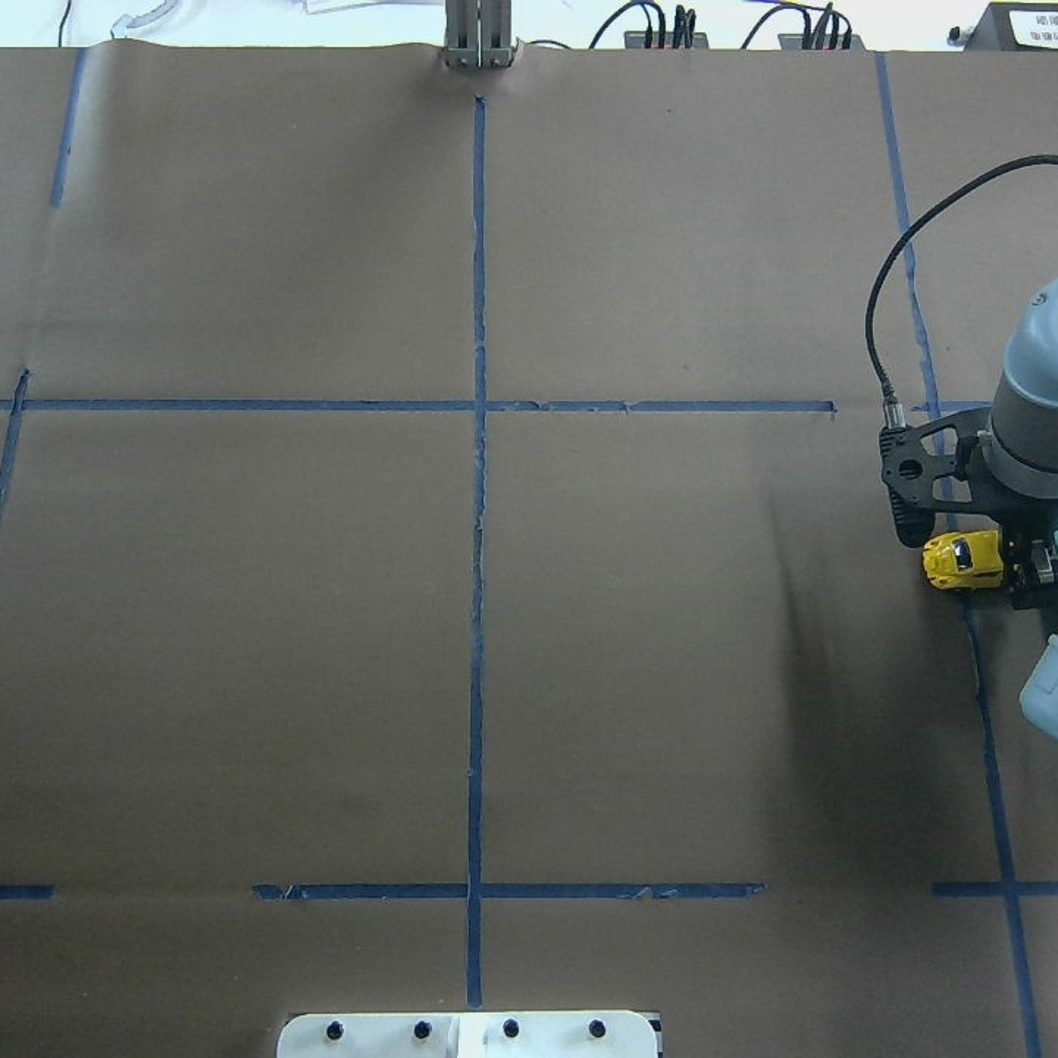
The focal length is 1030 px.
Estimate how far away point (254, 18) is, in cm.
119.4
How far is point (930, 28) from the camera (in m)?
1.196
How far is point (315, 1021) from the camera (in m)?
0.715
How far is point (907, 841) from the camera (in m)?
0.770
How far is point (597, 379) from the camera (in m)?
0.905
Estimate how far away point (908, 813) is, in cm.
78.3
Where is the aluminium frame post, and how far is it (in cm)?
(478, 33), 99.3 cm
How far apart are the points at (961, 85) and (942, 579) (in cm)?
53.2
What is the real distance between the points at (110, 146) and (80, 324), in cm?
19.2
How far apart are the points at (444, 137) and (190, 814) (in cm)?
66.1
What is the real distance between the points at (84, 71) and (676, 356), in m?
0.655
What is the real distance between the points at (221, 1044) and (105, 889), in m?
0.140
